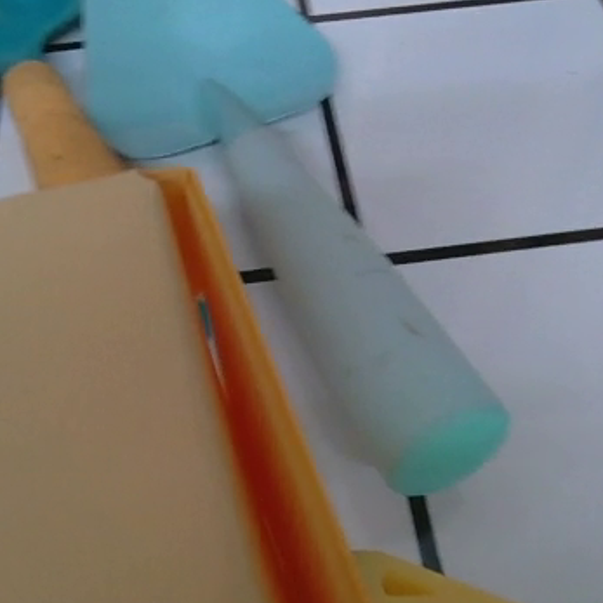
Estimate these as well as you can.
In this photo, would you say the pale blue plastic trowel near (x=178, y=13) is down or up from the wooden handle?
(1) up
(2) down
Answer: 1
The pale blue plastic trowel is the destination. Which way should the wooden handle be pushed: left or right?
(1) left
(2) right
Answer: 2
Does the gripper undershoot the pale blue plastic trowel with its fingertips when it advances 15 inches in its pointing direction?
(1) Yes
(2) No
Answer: 2
